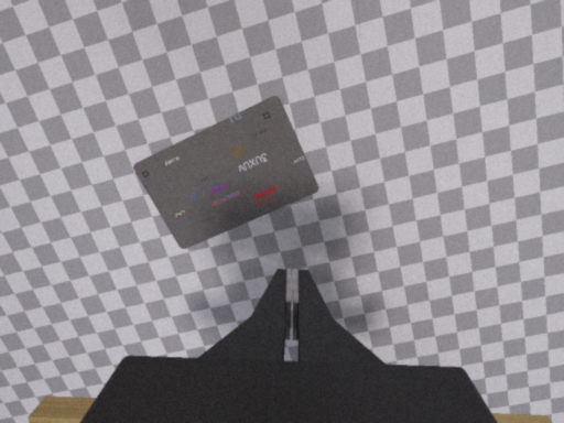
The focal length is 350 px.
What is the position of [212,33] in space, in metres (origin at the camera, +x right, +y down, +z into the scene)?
(-0.033, -0.084, 0.164)

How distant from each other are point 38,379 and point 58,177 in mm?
145

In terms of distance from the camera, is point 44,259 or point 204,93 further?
point 44,259

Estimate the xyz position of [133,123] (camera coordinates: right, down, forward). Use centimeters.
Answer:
(-7.6, -4.5, 17.8)

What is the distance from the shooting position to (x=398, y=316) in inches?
8.14

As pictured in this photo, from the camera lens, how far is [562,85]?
0.164 metres

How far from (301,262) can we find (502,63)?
0.140m

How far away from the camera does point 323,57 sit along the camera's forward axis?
16.5 cm

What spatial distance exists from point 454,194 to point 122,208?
18.0cm

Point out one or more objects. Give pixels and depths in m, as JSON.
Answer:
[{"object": "card", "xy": [228, 174], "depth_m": 0.184}]

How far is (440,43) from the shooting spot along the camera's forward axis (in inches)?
6.34

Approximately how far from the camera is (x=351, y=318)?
208mm

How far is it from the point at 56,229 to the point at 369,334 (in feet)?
0.635

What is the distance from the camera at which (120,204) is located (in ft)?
0.630

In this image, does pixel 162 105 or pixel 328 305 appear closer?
pixel 162 105

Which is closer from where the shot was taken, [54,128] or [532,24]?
[532,24]

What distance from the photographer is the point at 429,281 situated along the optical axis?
0.199 metres

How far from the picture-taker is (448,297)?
201mm
